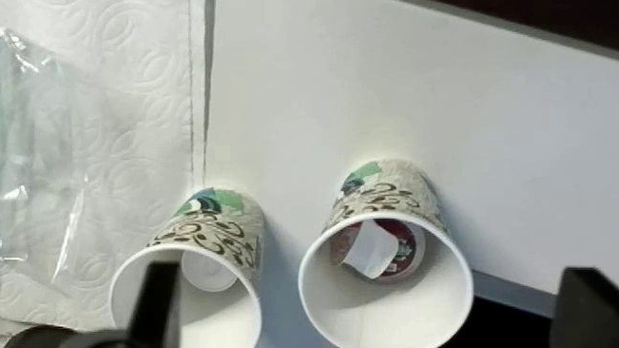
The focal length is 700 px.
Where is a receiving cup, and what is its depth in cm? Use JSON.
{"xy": [211, 236], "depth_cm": 39.2}
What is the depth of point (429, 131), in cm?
43.0
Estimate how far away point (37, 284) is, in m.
0.540
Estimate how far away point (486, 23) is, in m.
0.398
